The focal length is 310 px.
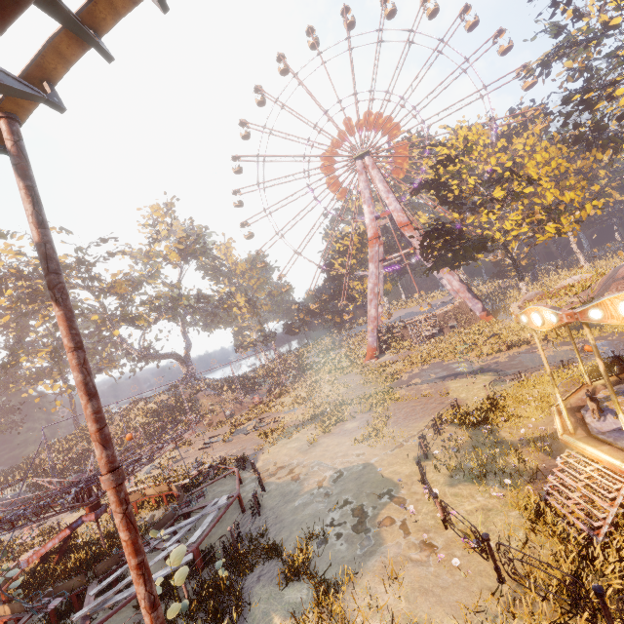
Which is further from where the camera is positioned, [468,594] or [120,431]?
[120,431]

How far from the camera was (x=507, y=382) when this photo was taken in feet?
57.1

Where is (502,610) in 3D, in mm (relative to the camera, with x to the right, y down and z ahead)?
(3661, 5739, 5992)

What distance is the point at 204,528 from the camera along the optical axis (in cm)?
1135

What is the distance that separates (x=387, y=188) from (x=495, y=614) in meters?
42.5

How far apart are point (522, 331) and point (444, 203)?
47.6 ft

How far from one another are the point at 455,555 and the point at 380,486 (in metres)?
4.24

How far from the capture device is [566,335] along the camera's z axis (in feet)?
77.6

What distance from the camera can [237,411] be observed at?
132 ft

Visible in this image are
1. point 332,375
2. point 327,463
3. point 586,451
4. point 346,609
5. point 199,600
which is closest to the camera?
point 346,609

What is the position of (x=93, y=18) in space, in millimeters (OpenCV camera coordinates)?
(-2120, -2847, 3021)

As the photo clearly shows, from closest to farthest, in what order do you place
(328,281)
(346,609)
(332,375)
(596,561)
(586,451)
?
(596,561), (346,609), (586,451), (332,375), (328,281)

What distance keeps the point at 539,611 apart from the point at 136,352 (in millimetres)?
46692

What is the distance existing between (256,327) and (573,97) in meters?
66.0

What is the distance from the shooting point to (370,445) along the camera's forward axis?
15.6 metres

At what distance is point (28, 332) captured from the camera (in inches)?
2410

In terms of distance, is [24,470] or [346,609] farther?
[24,470]

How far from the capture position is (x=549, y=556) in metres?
6.60

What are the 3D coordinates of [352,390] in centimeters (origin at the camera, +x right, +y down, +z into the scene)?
(357, 693, 2756)

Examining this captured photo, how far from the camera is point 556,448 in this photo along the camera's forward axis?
36.3ft

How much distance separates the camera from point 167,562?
784cm

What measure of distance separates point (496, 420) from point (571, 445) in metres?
5.78

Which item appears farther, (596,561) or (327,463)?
(327,463)
